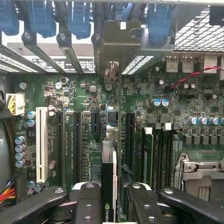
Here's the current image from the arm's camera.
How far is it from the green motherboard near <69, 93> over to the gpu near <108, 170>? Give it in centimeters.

12.1 cm

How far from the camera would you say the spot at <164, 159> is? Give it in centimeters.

22.4 cm

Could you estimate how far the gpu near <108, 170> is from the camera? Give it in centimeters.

12.0 cm

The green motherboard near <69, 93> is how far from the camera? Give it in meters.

0.214 m

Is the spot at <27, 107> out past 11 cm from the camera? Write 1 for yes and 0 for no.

1

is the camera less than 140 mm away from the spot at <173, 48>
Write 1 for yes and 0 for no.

1

